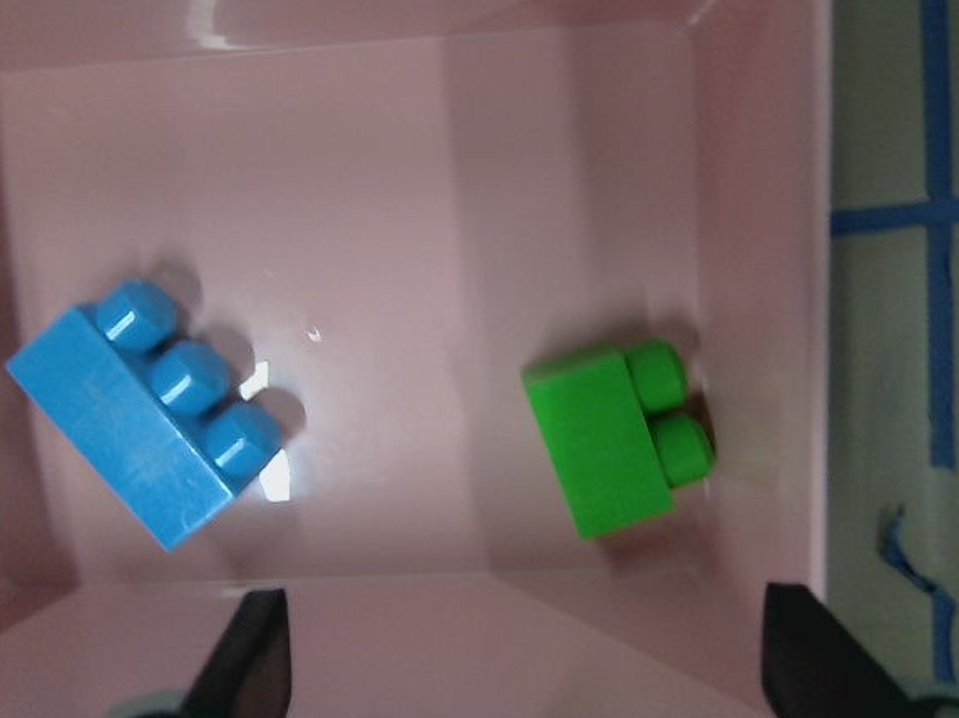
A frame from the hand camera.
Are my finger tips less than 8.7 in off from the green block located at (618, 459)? Yes
